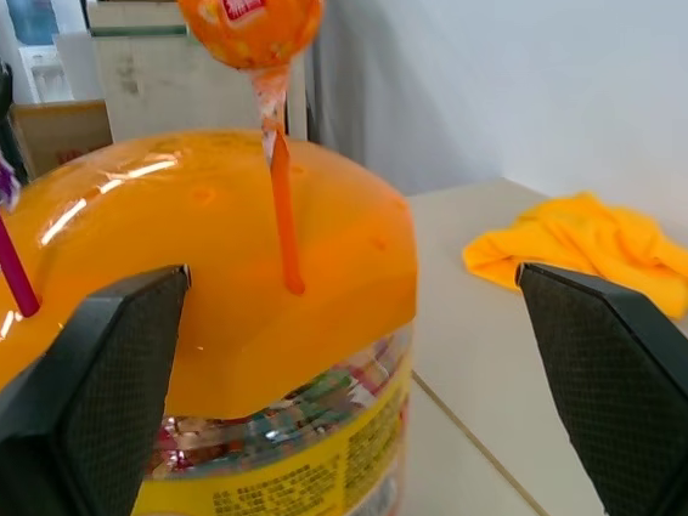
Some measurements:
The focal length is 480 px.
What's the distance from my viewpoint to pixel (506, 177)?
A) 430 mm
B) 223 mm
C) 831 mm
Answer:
C
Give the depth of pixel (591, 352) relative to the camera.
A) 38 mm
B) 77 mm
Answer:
B
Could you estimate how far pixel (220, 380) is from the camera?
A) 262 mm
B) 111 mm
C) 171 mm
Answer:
B
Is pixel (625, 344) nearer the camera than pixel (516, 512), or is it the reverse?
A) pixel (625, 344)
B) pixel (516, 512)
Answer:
A
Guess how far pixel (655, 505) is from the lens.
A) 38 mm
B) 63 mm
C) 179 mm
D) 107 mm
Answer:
B
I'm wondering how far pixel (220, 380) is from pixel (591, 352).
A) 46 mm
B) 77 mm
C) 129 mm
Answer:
B
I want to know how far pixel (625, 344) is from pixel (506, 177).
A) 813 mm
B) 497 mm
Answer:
A
